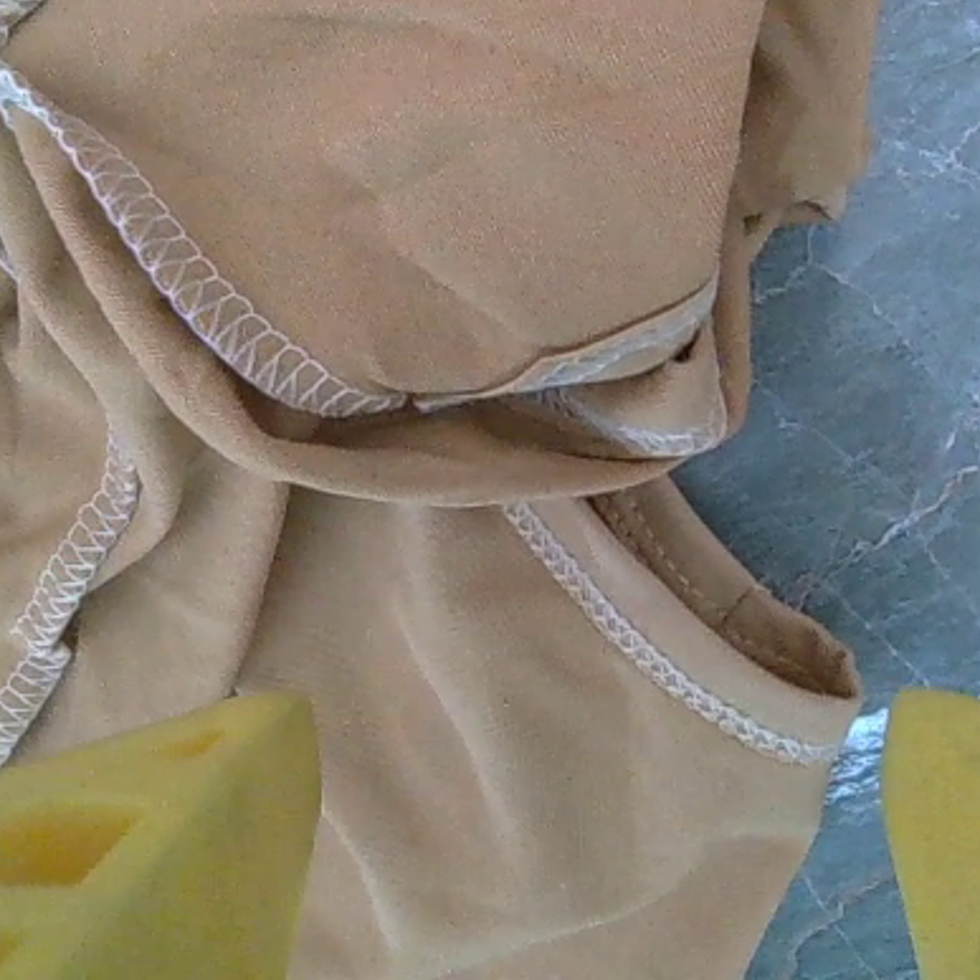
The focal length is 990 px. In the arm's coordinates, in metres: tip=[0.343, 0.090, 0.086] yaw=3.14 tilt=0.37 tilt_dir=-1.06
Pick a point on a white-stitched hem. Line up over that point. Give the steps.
White-stitched hem: pixel (538, 535)
Going straight down, the gripper lands at: (675, 530)
Gap right in the picture ≈ -0.020 m
Gap up in the picture ≈ 0.000 m
Picture right, in the arm's axes = (cos(yaw), sin(yaw)) = (cos(3.14), sin(3.14)) = (-1.000, 0.002)
Picture up, in the arm's axes = (-sin(yaw), cos(yaw)) = (-0.002, -1.000)
Move = gap right × picture right + gap up × picture up = -0.020 × (-1.000, 0.002) + 0.000 × (-0.002, -1.000) = (0.020, 0.000) m
Goal = tip + move = (0.343, 0.090) + (0.020, 0.000) = (0.363, 0.090) m
Length of the move = √(0.020² + 0.000²) = 0.02000 m
Already lined up (within 0.02 m)? 0.02000 ≥ 0.02, so no
